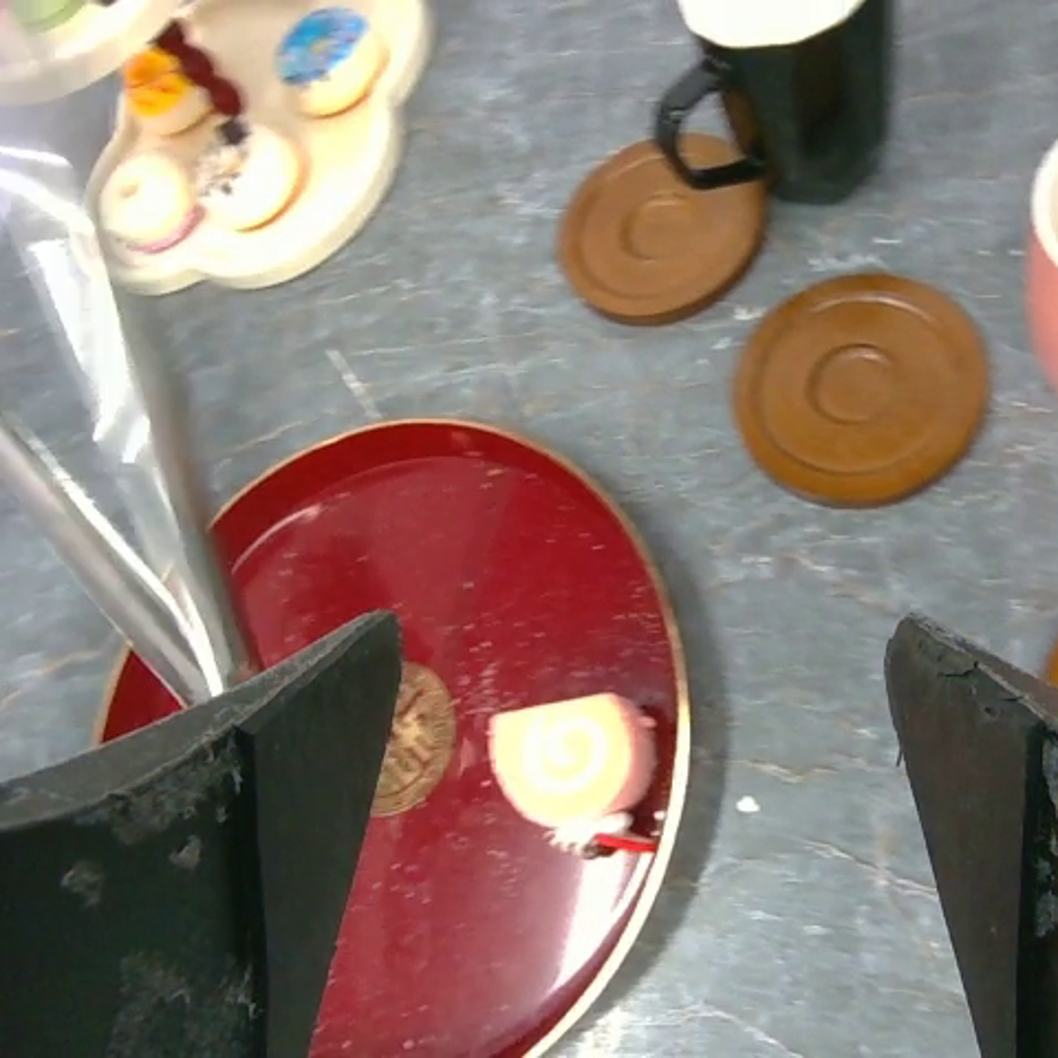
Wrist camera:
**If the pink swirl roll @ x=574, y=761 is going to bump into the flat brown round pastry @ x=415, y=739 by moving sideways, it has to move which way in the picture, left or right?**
left

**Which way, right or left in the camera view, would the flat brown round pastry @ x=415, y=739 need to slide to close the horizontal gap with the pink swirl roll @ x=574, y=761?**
right

